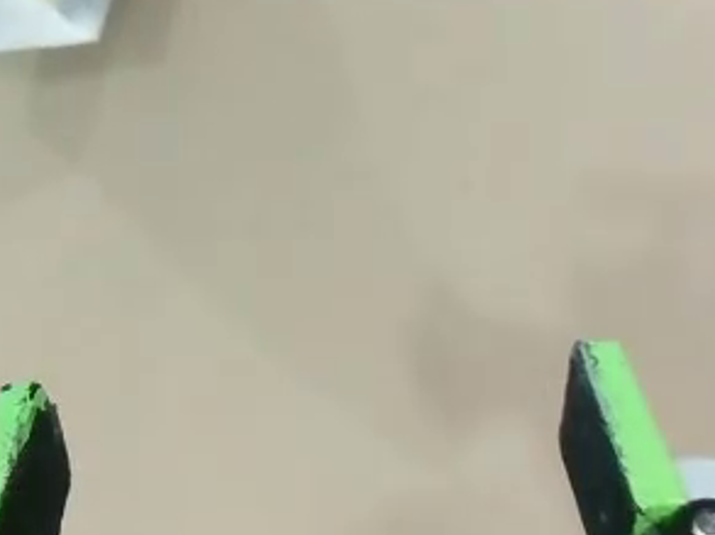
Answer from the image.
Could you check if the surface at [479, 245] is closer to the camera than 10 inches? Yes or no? no
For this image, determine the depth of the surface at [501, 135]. about 17.5 inches
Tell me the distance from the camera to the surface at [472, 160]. about 17.7 inches
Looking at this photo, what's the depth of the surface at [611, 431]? about 4.2 inches
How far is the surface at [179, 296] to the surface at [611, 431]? about 15.6 inches
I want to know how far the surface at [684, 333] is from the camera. about 16.6 inches
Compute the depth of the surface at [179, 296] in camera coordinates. about 19.0 inches
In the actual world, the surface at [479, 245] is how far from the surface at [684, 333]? about 4.5 inches
